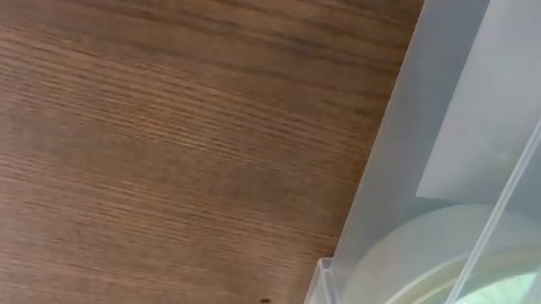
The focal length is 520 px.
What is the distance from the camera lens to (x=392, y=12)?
0.607 feet

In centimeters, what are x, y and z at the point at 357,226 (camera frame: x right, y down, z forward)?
(3.8, 3.2, 22.1)

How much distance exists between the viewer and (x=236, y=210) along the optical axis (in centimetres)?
21.3

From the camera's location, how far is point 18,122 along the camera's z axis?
0.626 feet

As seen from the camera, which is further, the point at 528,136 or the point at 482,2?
the point at 528,136

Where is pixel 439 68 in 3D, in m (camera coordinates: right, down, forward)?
(0.063, -0.031, 0.194)

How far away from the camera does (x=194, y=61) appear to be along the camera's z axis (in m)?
0.187

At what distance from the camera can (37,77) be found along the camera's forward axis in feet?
0.606

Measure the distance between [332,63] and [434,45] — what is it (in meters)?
0.038

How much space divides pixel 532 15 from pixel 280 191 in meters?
0.113

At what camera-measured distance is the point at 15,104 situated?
7.40 inches

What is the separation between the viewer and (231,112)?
0.642 feet

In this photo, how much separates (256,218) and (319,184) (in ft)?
0.097

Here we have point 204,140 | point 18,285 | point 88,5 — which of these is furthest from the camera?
point 18,285

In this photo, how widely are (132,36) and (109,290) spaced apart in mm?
111

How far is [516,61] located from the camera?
0.639 ft

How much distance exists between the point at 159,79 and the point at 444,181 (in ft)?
0.393

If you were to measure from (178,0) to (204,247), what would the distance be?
3.90 inches

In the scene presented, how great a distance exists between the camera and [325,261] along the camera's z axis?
8.96 inches

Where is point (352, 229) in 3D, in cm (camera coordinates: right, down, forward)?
(3.6, 3.4, 22.1)

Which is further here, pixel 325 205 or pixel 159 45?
pixel 325 205

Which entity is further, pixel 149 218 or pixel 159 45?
pixel 149 218

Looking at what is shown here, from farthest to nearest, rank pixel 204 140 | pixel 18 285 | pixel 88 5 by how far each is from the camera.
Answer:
1. pixel 18 285
2. pixel 204 140
3. pixel 88 5
